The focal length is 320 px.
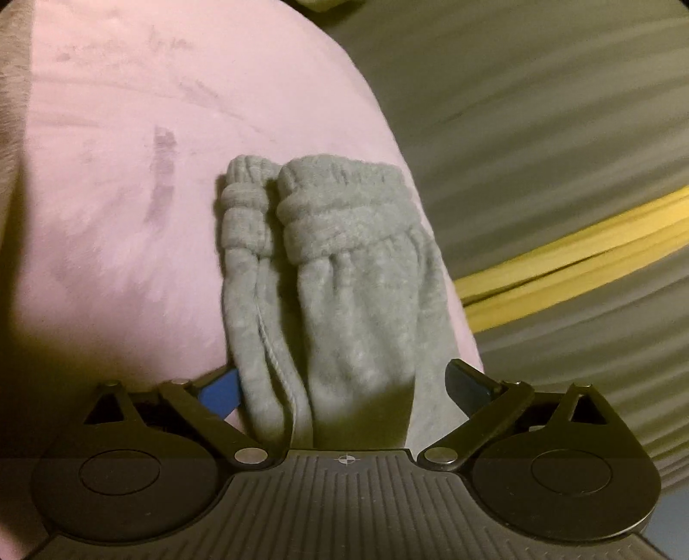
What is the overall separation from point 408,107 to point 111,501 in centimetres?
127.7

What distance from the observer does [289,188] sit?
0.153 metres

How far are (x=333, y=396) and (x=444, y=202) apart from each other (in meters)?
1.040

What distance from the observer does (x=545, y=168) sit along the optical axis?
846 millimetres

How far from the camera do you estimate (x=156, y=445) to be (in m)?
0.057

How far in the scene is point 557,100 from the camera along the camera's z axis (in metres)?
0.766

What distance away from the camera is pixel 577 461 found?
0.048 meters

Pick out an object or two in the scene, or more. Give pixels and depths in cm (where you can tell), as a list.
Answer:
- yellow band (581, 258)
- pink bed cover (128, 172): 12.6 cm

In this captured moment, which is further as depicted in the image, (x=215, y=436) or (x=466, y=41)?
(x=466, y=41)

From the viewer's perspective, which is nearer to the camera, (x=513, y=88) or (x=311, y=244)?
(x=311, y=244)

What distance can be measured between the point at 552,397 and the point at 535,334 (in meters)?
1.069

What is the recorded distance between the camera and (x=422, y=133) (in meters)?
1.054

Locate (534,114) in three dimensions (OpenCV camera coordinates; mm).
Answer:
(622, -577, 825)

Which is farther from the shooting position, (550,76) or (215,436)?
(550,76)

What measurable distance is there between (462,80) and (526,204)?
0.505 meters

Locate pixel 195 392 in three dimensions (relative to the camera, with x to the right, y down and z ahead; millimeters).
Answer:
(-52, 36, 97)

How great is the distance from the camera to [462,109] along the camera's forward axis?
955 mm

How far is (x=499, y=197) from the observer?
3.114 ft
